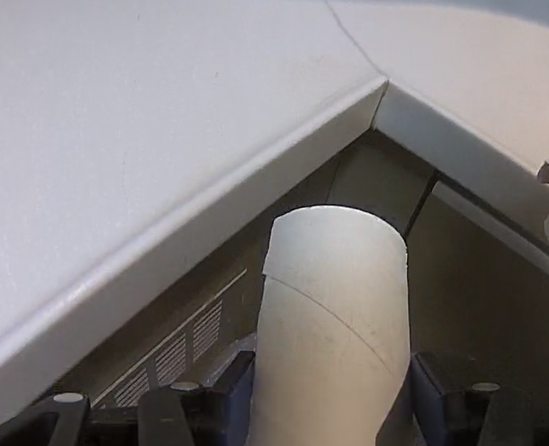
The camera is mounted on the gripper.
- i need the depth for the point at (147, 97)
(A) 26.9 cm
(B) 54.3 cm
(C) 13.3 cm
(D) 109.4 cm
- A
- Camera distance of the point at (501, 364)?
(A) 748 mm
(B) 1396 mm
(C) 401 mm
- C
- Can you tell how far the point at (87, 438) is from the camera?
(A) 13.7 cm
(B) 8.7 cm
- B
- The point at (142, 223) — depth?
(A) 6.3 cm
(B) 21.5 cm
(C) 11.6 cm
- B
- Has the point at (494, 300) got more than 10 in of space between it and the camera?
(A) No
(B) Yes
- B
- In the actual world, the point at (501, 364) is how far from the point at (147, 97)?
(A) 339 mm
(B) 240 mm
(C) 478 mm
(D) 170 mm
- A
